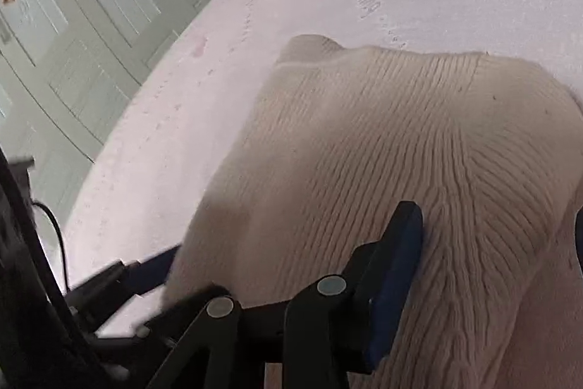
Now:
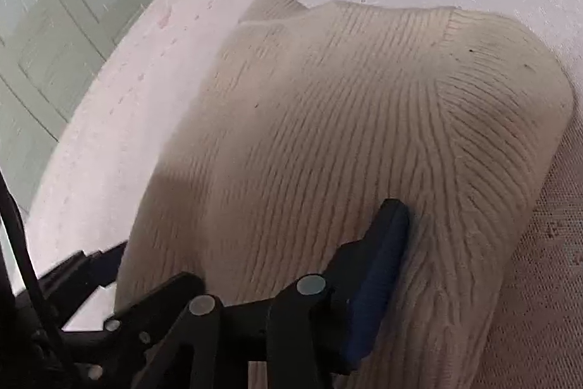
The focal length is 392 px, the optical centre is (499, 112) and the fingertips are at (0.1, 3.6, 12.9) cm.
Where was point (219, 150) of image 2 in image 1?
[266, 189]
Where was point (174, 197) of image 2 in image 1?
[223, 230]
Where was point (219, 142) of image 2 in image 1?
[266, 182]
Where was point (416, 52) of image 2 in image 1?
[443, 99]
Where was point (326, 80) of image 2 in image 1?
[360, 126]
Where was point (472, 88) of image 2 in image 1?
[494, 135]
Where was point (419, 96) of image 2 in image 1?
[445, 144]
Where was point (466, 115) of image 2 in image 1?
[487, 162]
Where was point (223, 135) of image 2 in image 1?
[270, 175]
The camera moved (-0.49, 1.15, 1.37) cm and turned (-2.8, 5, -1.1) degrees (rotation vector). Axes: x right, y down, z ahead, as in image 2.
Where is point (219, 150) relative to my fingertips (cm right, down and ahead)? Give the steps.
Match in image 1: (266, 189)
Lens distortion: too large to triangulate
Estimated depth: about 14.7 cm
Right of the camera: about -13.0 cm
Down from the camera: about 1.8 cm
Offset = (right, down, depth) - fingertips = (-13.0, 1.8, 14.7) - (0.1, 3.6, 12.9) = (-13.1, -1.8, 1.8) cm
Between the fingers? no
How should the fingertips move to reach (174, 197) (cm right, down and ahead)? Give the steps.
Match in image 1: (223, 230)
Lens distortion: too large to triangulate
Estimated depth: about 13.5 cm
Right of the camera: about -15.5 cm
Down from the camera: about 4.0 cm
Offset = (right, down, depth) - fingertips = (-15.5, 4.0, 13.5) - (0.1, 3.6, 12.9) = (-15.6, 0.4, 0.6) cm
Between the fingers? no
